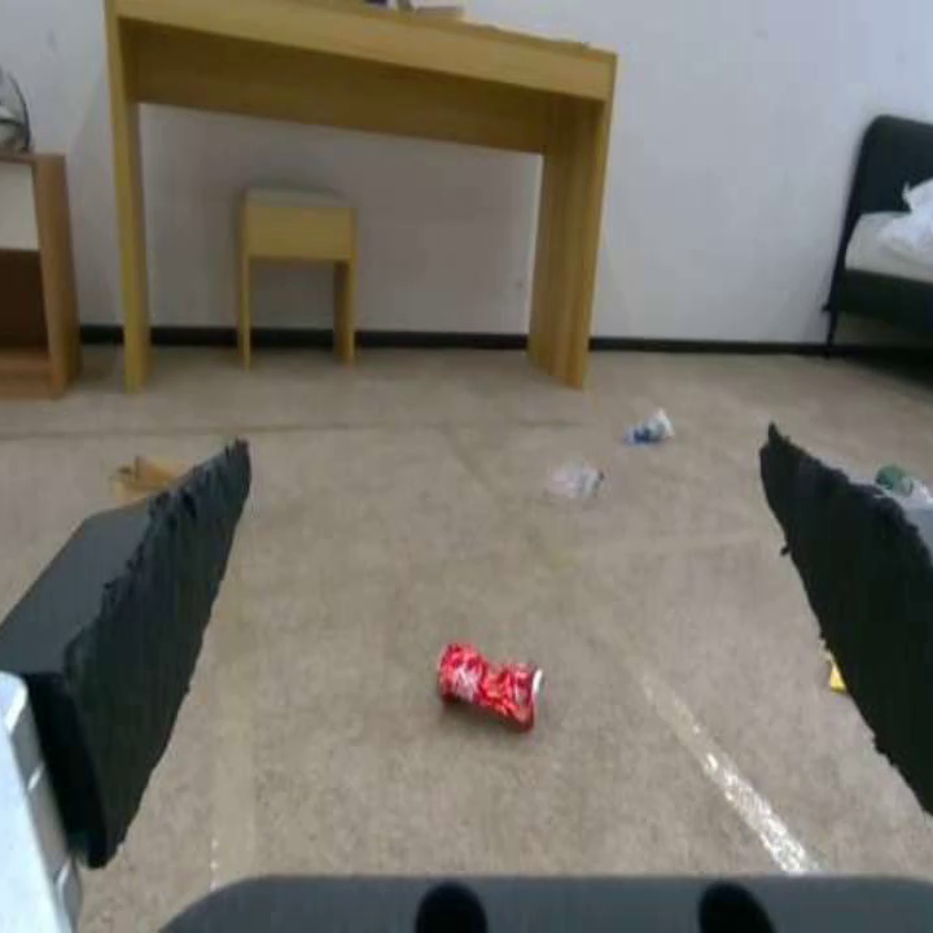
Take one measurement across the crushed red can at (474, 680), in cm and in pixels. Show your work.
Physical size ≈ 12.3 cm
Edge pixels: (438, 669), (535, 700)
Apparent size = √((535 - 438)² + (700 - 669)²) = 102 px
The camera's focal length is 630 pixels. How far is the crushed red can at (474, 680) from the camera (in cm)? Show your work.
Distance from the camera = focal length × physical size / apparent size = 630 × 12.3 / 102 = 76.0 cm
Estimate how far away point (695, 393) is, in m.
2.25
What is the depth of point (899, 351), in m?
3.12
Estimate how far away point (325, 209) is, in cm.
192.1
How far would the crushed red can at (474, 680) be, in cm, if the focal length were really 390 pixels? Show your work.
Distance from the camera = focal length × physical size / apparent size = 390 × 12.3 / 102 = 47.0 cm
